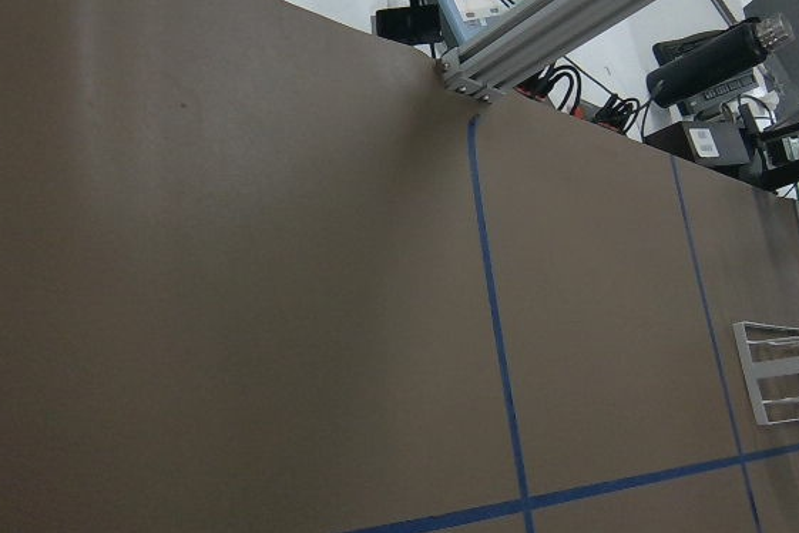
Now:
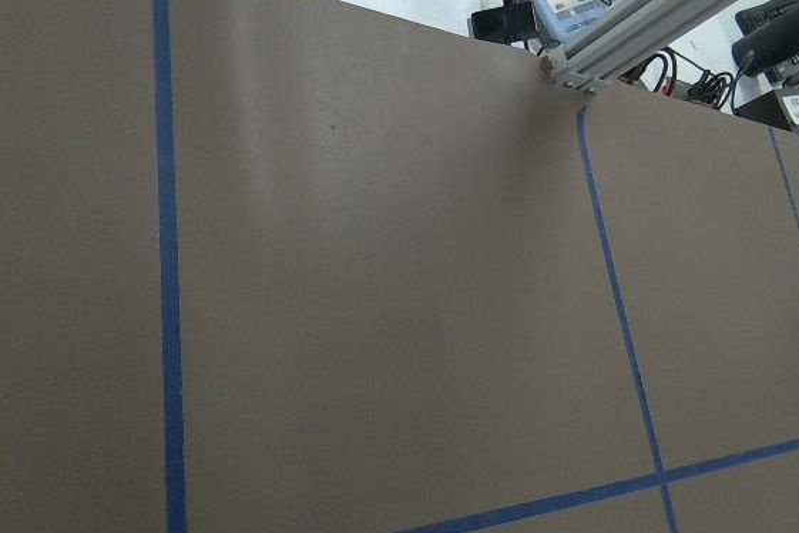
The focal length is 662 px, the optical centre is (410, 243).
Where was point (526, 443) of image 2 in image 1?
[375, 464]
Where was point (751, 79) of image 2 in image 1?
[663, 110]
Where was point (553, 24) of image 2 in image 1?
[461, 31]
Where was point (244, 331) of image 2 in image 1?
[40, 323]
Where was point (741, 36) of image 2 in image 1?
[656, 67]
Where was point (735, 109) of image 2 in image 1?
[644, 137]
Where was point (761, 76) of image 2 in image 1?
[673, 108]
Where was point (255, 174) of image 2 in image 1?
[79, 147]
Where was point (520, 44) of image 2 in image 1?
[424, 48]
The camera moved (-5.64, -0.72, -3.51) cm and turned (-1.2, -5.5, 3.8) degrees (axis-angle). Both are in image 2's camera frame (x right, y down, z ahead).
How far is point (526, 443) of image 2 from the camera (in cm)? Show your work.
In image 1: (375, 464)
Lens distortion: small
Without the rotation = (375, 464) rotated by (1.2, 5.5, -3.8) degrees = (453, 449)
Shift in x = 453 − 526 = -73 px
Pixels from centre = 453 − 410 = 43 px
Depth = (focal length × move right − pixels from centre × move ahead) ÷ shift = (662 × (-5.64) − 43 × (-3.51)) ÷ (-73) = (-3733.68 − (-150.93)) ÷ (-73) = -3582.75 ÷ (-73) = 49.1 cm
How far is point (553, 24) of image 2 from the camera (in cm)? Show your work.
In image 1: (461, 31)
Lens distortion: small
Without the rotation = (461, 31) rotated by (1.2, 5.5, -3.8) degrees = (511, 8)
Shift in x = 511 − 553 = -42 px
Pixels from centre = 511 − 410 = 101 px
Depth = (focal length × move right − pixels from centre × move ahead) ÷ shift = (662 × (-5.64) − 101 × (-3.51)) ÷ (-42) = (-3733.68 − (-354.51)) ÷ (-42) = -3379.17 ÷ (-42) = 80.5 cm
